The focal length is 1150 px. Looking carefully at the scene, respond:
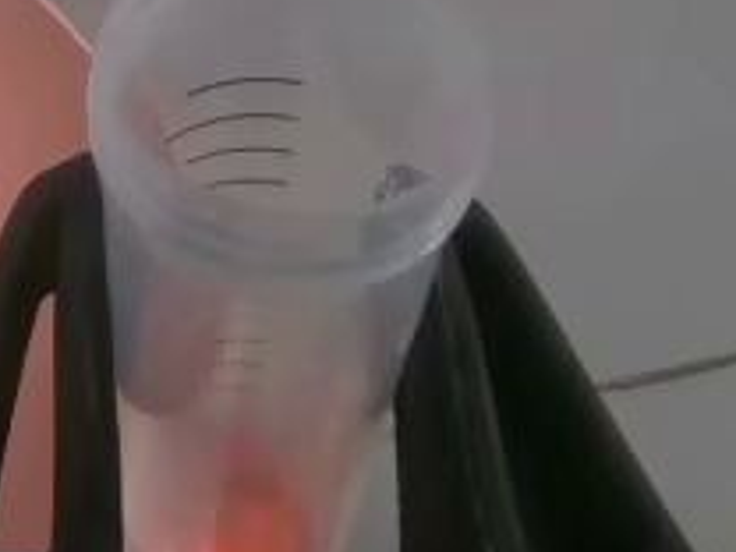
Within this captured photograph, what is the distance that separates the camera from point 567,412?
0.309ft

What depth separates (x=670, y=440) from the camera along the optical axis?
1.445ft

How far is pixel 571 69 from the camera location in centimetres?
34.1

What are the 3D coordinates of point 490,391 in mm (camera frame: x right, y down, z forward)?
(10, 9, 98)

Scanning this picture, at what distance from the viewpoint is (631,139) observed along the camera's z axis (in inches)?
13.99

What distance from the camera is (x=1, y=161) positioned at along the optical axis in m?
0.299

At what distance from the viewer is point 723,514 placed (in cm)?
46.5

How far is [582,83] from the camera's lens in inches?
13.51

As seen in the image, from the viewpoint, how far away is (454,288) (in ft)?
0.348

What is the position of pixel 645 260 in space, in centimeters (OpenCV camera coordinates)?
(8.5, -0.5, 38.5)

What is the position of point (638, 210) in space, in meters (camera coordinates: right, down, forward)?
(0.080, -0.020, 0.373)

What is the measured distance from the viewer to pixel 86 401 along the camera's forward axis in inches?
3.67
